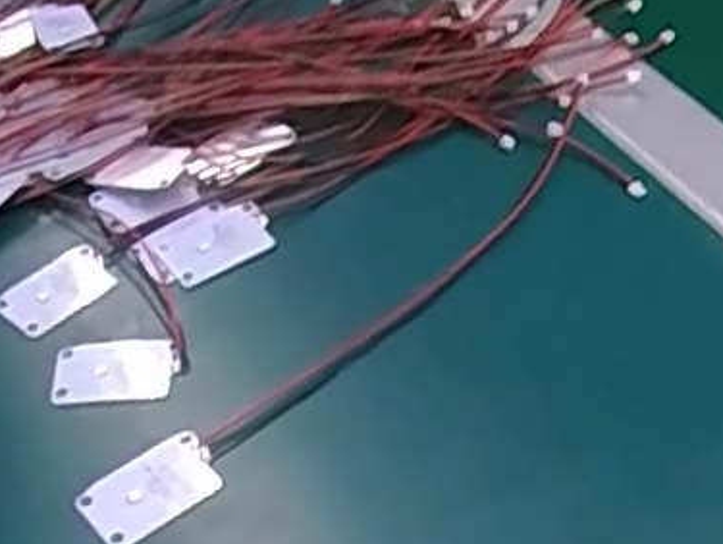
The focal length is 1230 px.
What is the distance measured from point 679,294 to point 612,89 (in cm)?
11.4

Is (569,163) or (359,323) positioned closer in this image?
(359,323)

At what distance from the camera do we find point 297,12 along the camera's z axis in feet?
1.739

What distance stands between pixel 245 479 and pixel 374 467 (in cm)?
3.8

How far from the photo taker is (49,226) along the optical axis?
0.439 metres

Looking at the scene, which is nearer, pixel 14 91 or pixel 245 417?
pixel 245 417

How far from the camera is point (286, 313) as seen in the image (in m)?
0.399

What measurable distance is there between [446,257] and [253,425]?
0.298ft

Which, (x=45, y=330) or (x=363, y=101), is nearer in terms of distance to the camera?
(x=45, y=330)

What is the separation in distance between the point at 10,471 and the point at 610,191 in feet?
0.735

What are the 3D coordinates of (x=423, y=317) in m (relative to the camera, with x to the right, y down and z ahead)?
(0.020, 0.015, 0.394)

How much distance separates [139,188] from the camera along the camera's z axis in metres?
0.438

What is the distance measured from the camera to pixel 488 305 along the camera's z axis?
1.295ft

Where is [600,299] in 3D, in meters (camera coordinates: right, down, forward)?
(0.077, 0.009, 0.395)

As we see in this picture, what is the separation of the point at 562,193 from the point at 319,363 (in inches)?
4.57

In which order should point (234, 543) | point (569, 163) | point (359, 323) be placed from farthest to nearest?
point (569, 163)
point (359, 323)
point (234, 543)

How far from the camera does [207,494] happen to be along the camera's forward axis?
0.348 meters

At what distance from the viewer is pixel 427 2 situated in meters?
0.527

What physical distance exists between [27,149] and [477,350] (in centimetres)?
18.2

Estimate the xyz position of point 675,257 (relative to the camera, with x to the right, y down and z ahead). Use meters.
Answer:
(0.105, -0.005, 0.411)

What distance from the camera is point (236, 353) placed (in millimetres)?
386

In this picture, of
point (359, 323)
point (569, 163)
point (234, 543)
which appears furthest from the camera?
point (569, 163)

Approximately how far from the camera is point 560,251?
1.355 ft
